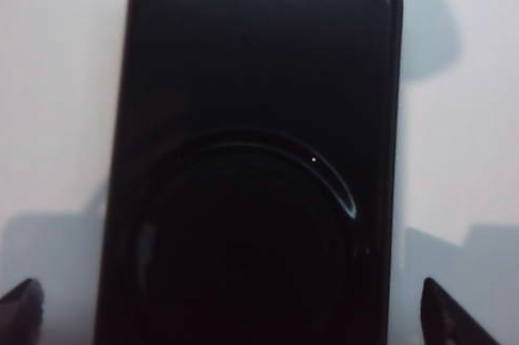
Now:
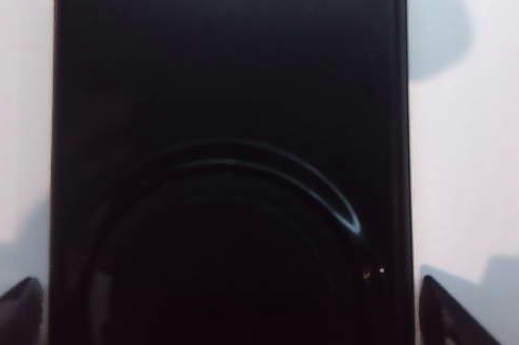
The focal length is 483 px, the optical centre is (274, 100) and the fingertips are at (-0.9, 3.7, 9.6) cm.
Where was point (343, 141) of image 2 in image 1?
[346, 133]
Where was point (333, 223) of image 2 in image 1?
[331, 198]
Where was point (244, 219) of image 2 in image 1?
[264, 195]
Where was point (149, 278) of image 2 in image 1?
[187, 239]
